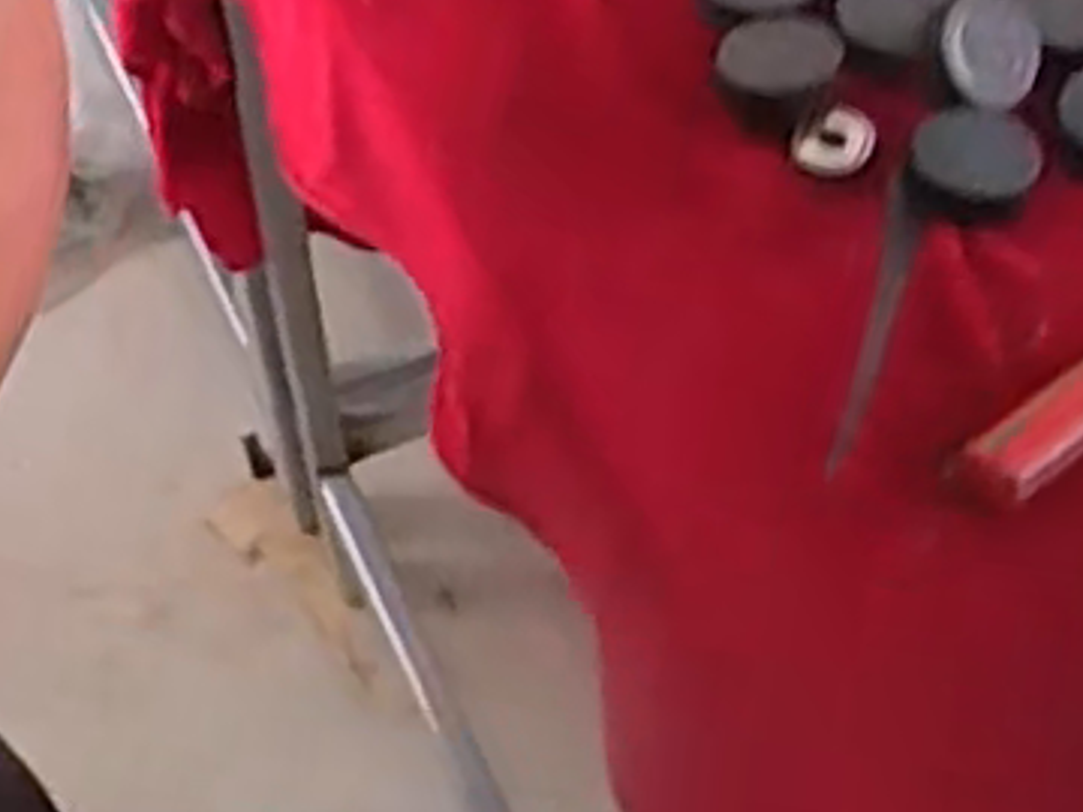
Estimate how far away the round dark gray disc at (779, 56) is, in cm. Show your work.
Edges: (713, 63), (845, 52)
Physical size ≈ 3.6 cm
Apparent size = √((845 − 713)² + (63 − 52)²) = 132 px
Focal length ≈ 1690 px
Distance = focal length × physical size ÷ apparent size = 1690 × 3.6 ÷ 132 = 46.1 cm
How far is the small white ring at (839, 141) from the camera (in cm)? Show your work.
Edges: (790, 141), (877, 141)
Physical size ≈ 2.3 cm
Apparent size = 877 − 790 = 87 px
Distance = focal length × physical size ÷ apparent size = 1690 × 2.3 ÷ 87 = 44.7 cm
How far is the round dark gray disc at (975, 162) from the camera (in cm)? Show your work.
Edges: (906, 162), (1044, 162)
Physical size ≈ 3.6 cm
Apparent size = 1044 − 906 = 138 px
Distance = focal length × physical size ÷ apparent size = 1690 × 3.6 ÷ 138 = 44.1 cm
